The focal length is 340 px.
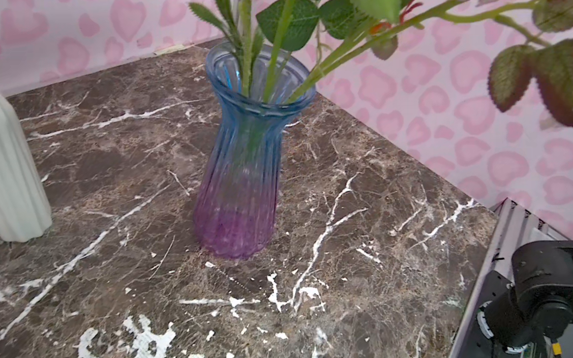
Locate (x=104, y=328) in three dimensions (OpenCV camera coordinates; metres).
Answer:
(-0.188, 0.146, 0.342)

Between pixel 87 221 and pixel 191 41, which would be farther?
pixel 191 41

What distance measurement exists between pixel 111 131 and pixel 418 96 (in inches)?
23.03

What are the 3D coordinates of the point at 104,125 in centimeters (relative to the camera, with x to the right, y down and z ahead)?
(-28.1, -7.4, 55.0)

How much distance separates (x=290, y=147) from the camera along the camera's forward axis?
63.0 cm

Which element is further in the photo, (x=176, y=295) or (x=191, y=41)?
(x=191, y=41)

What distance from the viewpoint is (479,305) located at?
18.76 inches

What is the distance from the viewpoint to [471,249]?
1.849 feet

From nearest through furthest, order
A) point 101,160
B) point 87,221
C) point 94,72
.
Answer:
point 87,221 → point 101,160 → point 94,72

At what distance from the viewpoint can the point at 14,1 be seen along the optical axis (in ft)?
1.75

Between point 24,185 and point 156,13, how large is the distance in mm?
487

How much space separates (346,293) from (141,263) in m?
0.26

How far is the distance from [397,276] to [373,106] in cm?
43.1

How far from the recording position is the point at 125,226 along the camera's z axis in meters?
0.43

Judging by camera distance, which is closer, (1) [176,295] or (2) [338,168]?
(1) [176,295]

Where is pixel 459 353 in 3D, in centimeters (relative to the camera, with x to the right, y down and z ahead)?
(22.6, 21.3, 41.7)

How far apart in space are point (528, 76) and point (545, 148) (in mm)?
607

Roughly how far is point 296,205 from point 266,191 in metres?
0.16

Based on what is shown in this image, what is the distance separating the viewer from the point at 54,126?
521 millimetres

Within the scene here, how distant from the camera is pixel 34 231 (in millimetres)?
385

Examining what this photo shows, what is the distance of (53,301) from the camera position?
0.35 metres

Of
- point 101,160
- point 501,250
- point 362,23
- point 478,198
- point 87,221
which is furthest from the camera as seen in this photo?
point 478,198

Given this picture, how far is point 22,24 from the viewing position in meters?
0.55
